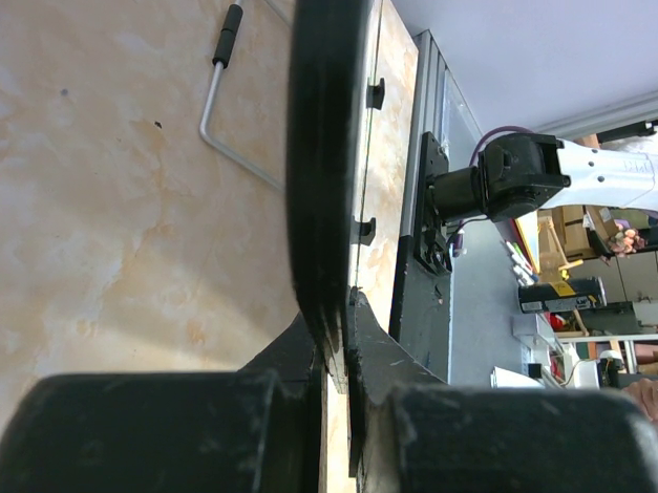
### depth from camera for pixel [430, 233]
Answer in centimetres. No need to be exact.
About 50cm

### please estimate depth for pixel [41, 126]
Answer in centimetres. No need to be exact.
About 18cm

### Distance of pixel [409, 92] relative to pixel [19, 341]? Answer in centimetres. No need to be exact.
About 52cm

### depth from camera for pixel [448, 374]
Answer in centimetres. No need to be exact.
About 49cm

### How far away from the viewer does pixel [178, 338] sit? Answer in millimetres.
About 221mm

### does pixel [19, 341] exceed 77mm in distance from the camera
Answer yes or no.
Yes

